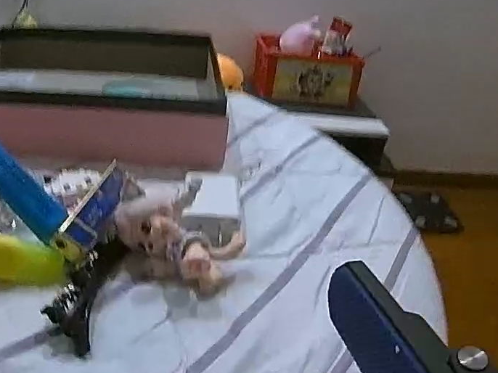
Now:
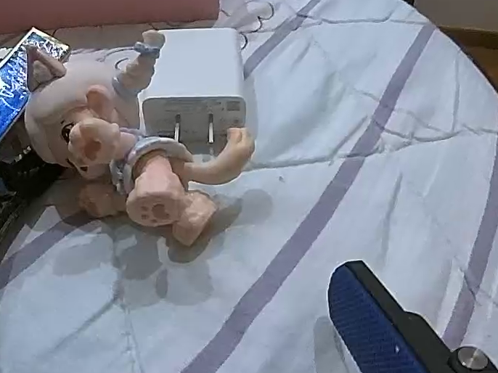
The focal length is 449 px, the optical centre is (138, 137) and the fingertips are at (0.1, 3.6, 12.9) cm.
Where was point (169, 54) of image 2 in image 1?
[203, 189]
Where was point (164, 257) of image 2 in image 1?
[194, 298]
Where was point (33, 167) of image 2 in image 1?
[114, 246]
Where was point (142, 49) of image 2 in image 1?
[189, 185]
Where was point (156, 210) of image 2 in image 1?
[196, 267]
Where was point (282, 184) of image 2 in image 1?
[259, 266]
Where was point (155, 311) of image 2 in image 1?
[190, 323]
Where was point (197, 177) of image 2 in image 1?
[214, 257]
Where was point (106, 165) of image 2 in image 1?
[166, 245]
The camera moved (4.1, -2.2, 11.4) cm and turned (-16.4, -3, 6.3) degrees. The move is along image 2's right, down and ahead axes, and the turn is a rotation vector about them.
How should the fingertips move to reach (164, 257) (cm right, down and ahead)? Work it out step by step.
In image 1: (194, 298)
Lens distortion: too large to triangulate
Depth ~ 13.4 cm
Right of the camera = (x - centre x) * depth / focal length = (164 - 138) * 13.4 / 449 = 0.8 cm
Down from the camera = (y - centre y) * depth / focal length = (257 - 137) * 13.4 / 449 = 3.6 cm
From the fingertips = (right, down, depth) - fingertips = (0.8, 3.6, 13.4) - (0.1, 3.6, 12.9) = (0.7, 0.0, 0.5) cm
Between the fingers? yes
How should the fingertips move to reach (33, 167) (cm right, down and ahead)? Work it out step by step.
In image 1: (114, 246)
Lens distortion: small
Without the rotation = (114, 246) rotated by (16.4, 3, -6.3) degrees = (143, 116)
Shift in x = 143 - 33 = 110 px
Pixels from centre = 143 - 138 = 5 px
Depth = (focal length * move right - pixels from centre * move ahead) / shift = (449 * 4.1 - 5 * 11.4) / 110 = (1840.9 - 57) / 110 = 1783.9 / 110 = 16.2 cm
Right of the camera = (x - centre x) * depth / focal length = (33 - 138) * 16.2 / 449 = -3.8 cm
Down from the camera = (y - centre y) * depth / focal length = (167 - 137) * 16.2 / 449 = 1.1 cm
From the fingertips = (right, down, depth) - fingertips = (-3.8, 1.1, 16.2) - (0.1, 3.6, 12.9) = (-3.9, -2.5, 3.3) cm
Between the fingers? no
